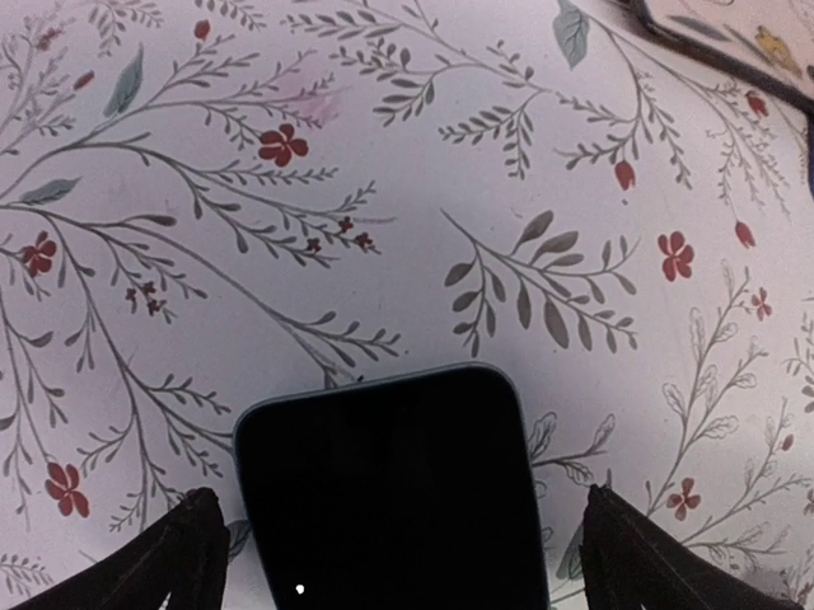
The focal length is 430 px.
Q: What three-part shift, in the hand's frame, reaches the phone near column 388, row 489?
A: left 0.4 cm, up 0.4 cm, forward 0.6 cm
